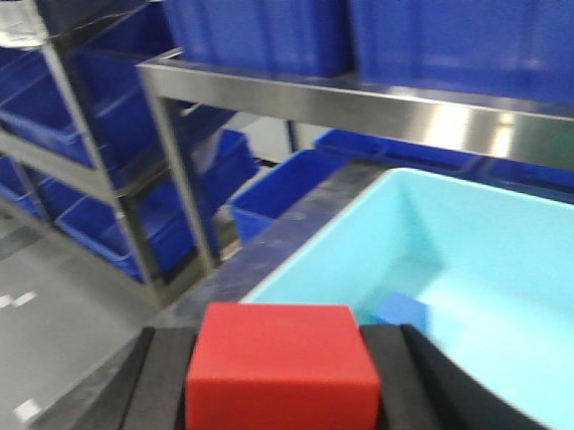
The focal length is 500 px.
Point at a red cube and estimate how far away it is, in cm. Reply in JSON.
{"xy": [281, 378], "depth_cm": 8.4}
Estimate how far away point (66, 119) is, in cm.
148.9
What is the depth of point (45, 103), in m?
1.514
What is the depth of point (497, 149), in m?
0.554
